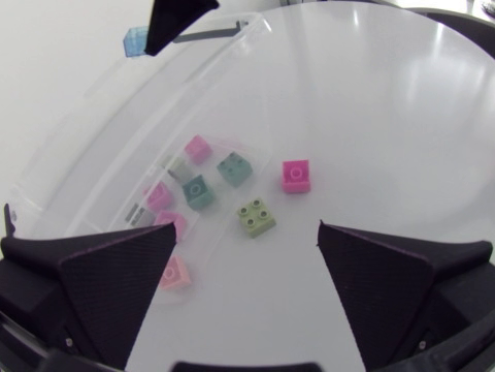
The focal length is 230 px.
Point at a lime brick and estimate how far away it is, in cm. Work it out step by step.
Location: (257, 218)
Endpoints: (247, 205), (263, 231)
Span in pixels = √((263 - 247)² + (231 - 205)²) = 31 px
Real span ≈ 3.4 cm
Distance from the camera = focal length · real span / span in pixels = 230 · 3.4 / 31 = 25.2 cm
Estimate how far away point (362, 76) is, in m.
0.357
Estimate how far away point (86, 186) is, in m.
0.396
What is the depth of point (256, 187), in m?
0.287
